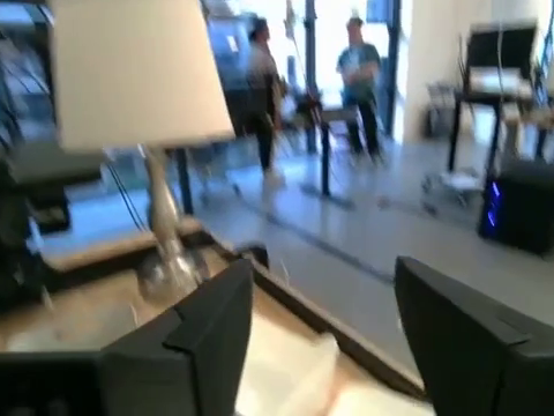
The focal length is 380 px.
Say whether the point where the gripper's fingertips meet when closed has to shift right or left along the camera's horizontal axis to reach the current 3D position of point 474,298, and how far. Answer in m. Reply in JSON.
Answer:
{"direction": "right", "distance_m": 0.026}

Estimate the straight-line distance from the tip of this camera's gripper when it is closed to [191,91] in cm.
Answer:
46.8

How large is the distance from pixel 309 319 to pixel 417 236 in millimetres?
2533

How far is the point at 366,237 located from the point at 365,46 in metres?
2.44

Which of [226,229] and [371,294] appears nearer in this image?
[371,294]

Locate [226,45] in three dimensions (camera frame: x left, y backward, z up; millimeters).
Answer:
(506, -3809, 1648)

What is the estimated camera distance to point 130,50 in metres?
0.50

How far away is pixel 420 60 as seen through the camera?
15.910 feet

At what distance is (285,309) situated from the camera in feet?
2.01

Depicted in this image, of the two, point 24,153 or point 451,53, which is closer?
point 24,153

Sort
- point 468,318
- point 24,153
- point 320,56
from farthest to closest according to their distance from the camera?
point 320,56 → point 24,153 → point 468,318

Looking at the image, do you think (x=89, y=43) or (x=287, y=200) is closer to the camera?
(x=89, y=43)

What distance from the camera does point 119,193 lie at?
359.9 centimetres

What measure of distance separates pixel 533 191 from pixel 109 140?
9.361 ft

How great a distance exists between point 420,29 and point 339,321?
16.894 ft

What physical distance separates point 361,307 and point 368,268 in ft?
1.47

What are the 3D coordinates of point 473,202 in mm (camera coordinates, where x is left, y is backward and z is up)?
(-1857, -3433, 49)

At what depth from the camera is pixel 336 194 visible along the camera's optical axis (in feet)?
12.46

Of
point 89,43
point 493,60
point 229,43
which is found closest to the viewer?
point 89,43

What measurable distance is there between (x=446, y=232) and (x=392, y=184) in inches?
48.06

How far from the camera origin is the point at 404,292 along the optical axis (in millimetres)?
96

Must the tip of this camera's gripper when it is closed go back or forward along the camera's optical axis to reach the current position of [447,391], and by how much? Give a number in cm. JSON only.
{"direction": "back", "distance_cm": 3.3}

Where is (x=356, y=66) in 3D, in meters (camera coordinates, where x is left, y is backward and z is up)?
(-0.899, -4.188, 1.601)

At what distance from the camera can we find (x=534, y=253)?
255.9 centimetres

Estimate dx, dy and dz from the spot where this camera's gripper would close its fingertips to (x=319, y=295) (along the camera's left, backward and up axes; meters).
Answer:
(-0.238, -2.105, -0.500)

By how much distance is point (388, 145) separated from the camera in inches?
209.14

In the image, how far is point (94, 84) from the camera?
0.48 metres
